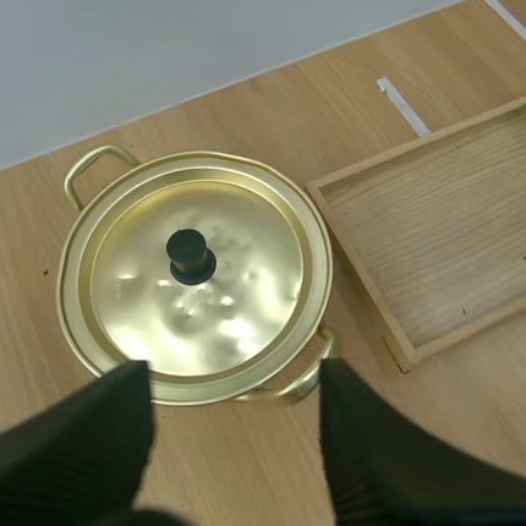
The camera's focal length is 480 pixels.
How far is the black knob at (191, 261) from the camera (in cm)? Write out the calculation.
True size ~ 3.4 cm
Endpoints: (176, 231), (201, 282)
Size in pixels = sqrt((201 - 176)**2 + (282 - 231)**2) = 57 px
Distance from the camera = focal length * true size / size in pixels = 480 * 3.4 / 57 = 28.6 cm
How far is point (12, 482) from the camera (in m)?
0.065
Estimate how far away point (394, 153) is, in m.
0.393
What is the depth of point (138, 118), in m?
0.444
